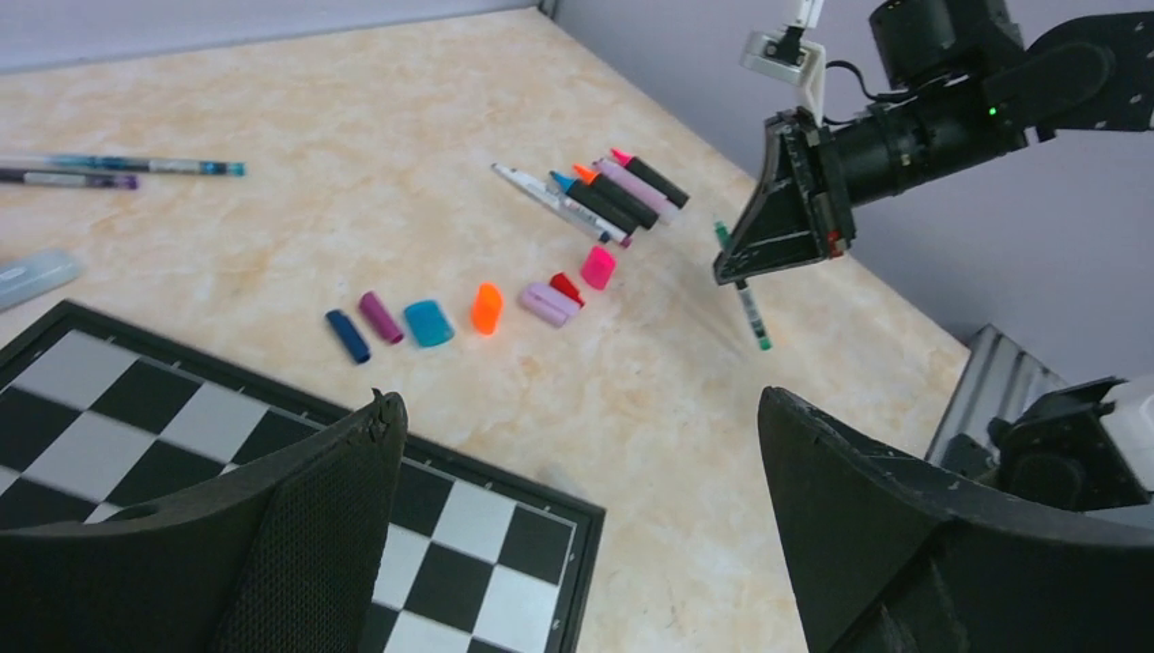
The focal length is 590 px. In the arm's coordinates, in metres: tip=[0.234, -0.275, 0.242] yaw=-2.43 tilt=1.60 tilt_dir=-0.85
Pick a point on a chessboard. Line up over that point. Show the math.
Chessboard: pixel (134, 418)
Where the gripper would land: (466, 617)
Offset right in the picture ~ -0.176 m
Offset up in the picture ~ 0.073 m
Picture right, in the arm's axes = (cos(yaw), sin(yaw)) = (cos(-2.43), sin(-2.43)) = (-0.757, -0.653)
Picture up, in the arm's axes = (-sin(yaw), cos(yaw)) = (0.653, -0.757)
Move = offset right * picture right + offset up * picture up = -0.176 * (-0.757, -0.653) + 0.073 * (0.653, -0.757) = (0.181, 0.060) m
Goal = tip + move = (0.234, -0.275) + (0.181, 0.060) = (0.415, -0.215) m
Length of the move = sqrt(0.181**2 + 0.060**2) = 0.191 m
Already lined up (within 0.02 m)? 0.191 >= 0.02, so no
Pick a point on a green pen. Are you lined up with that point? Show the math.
Green pen: pixel (719, 227)
Where the gripper would land: (466, 617)
Offset right in the picture ~ 0.153 m
Offset up in the picture ~ 0.289 m
Picture right, in the arm's axes = (cos(yaw), sin(yaw)) = (cos(-2.43), sin(-2.43)) = (-0.757, -0.653)
Picture up, in the arm's axes = (-sin(yaw), cos(yaw)) = (0.653, -0.757)
Move = offset right * picture right + offset up * picture up = 0.153 * (-0.757, -0.653) + 0.289 * (0.653, -0.757) = (0.073, -0.319) m
Goal = tip + move = (0.234, -0.275) + (0.073, -0.319) = (0.307, -0.594) m
Length of the move = sqrt(0.073**2 + (-0.319)**2) = 0.327 m
Lined up (within 0.02 m)? 0.327 >= 0.02, so no
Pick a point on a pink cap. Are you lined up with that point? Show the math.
Pink cap: pixel (370, 305)
Where the gripper would land: (466, 617)
Offset right in the picture ~ -0.091 m
Offset up in the picture ~ 0.199 m
Picture right, in the arm's axes = (cos(yaw), sin(yaw)) = (cos(-2.43), sin(-2.43)) = (-0.757, -0.653)
Picture up, in the arm's axes = (-sin(yaw), cos(yaw)) = (0.653, -0.757)
Move = offset right * picture right + offset up * picture up = -0.091 * (-0.757, -0.653) + 0.199 * (0.653, -0.757) = (0.199, -0.091) m
Goal = tip + move = (0.234, -0.275) + (0.199, -0.091) = (0.433, -0.366) m
Length of the move = sqrt(0.199**2 + (-0.091)**2) = 0.219 m
Lined up (within 0.02 m)? 0.219 >= 0.02, so no
